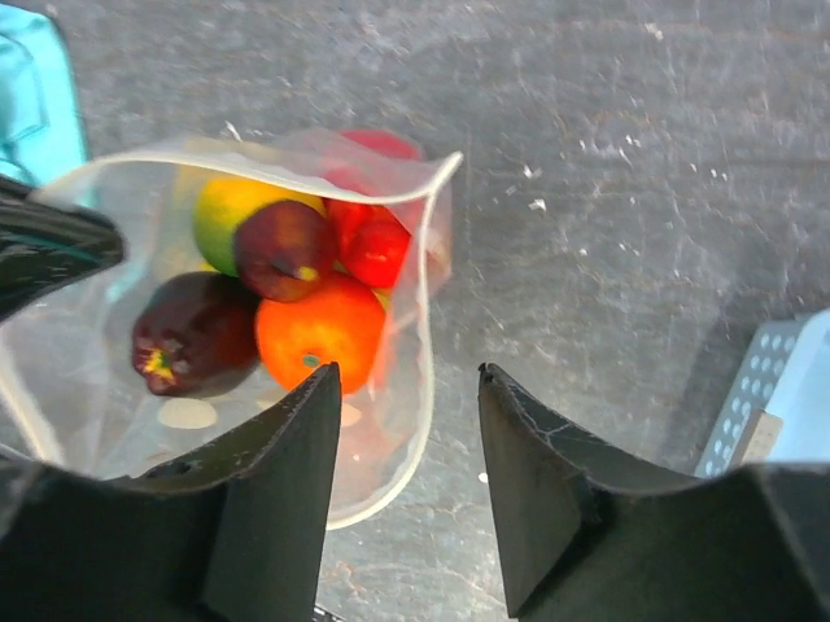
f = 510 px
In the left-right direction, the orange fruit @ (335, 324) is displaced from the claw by 4 cm to the left.
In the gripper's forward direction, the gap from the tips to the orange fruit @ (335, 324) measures 8 cm.
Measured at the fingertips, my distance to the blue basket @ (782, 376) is 22 cm.
